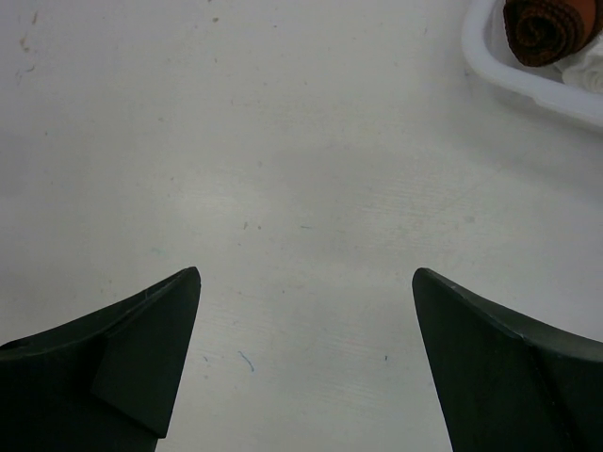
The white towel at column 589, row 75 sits 26.2 centimetres from the camera.
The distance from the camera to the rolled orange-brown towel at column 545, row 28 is 25.7 centimetres.
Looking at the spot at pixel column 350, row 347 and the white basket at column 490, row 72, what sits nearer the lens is the white basket at column 490, row 72.
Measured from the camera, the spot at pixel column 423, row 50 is 35.2 centimetres away.
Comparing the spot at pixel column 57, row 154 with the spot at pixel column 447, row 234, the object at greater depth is the spot at pixel column 57, row 154.
